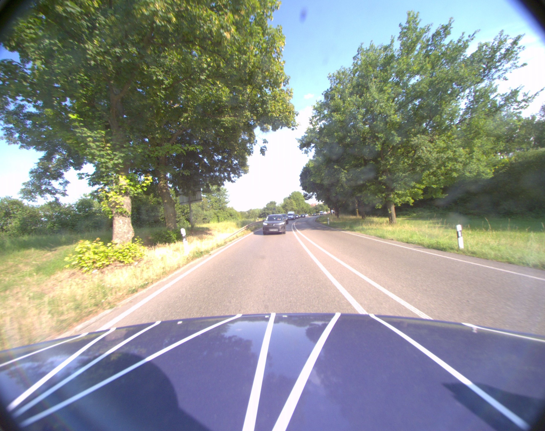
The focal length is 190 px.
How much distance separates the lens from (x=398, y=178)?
55.2 ft

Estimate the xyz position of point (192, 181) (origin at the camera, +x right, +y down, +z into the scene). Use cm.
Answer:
(-636, -285, 1501)

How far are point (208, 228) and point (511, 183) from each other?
36.9 metres

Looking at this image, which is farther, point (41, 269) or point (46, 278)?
point (41, 269)

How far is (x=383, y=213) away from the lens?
151ft

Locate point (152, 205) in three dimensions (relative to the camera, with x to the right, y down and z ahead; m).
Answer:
(-14.85, -1.51, 23.45)

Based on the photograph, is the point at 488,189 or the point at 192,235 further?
the point at 488,189

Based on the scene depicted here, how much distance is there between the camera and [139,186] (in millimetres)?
6216

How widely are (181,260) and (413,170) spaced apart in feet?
61.7

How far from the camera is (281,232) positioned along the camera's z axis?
621 inches

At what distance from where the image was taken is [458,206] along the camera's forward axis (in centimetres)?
3430

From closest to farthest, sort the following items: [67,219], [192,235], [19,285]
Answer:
[19,285] → [192,235] → [67,219]

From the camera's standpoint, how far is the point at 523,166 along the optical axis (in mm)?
23667

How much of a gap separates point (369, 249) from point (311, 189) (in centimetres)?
2625

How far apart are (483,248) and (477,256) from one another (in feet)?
3.87

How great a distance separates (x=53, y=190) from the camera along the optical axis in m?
9.49

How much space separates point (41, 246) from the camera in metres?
7.63

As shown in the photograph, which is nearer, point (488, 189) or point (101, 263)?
point (101, 263)

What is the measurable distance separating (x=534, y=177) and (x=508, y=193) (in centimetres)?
253

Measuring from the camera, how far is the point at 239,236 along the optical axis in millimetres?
15063

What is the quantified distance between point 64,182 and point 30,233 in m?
10.9

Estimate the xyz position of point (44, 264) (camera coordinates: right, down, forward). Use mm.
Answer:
(-7858, 1590, 6564)

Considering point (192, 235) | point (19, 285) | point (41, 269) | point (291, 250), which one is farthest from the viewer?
point (192, 235)
